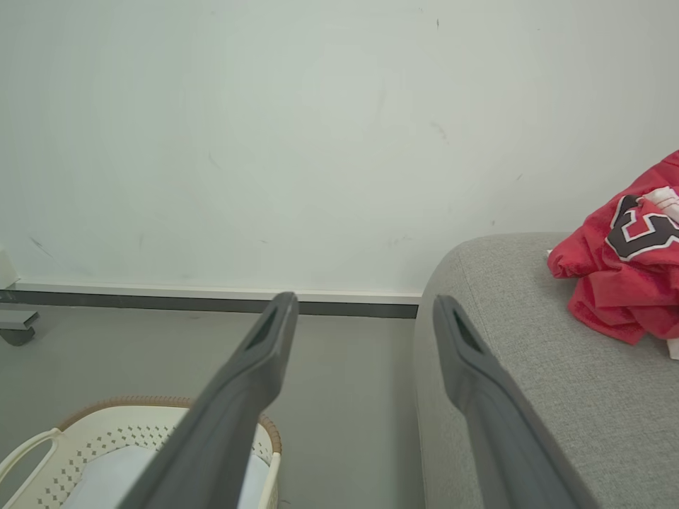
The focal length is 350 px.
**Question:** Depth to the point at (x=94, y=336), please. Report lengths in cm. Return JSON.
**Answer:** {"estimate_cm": 82.7}

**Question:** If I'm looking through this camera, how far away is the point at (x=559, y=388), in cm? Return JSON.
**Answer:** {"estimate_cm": 23.1}

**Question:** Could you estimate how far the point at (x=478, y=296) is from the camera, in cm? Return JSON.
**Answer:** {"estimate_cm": 35.7}

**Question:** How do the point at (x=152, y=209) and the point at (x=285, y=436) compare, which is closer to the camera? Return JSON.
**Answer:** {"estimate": "point at (x=285, y=436)"}

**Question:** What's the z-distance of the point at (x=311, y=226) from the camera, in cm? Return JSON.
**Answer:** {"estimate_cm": 75.1}

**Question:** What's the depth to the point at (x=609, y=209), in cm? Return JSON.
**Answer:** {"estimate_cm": 27.5}

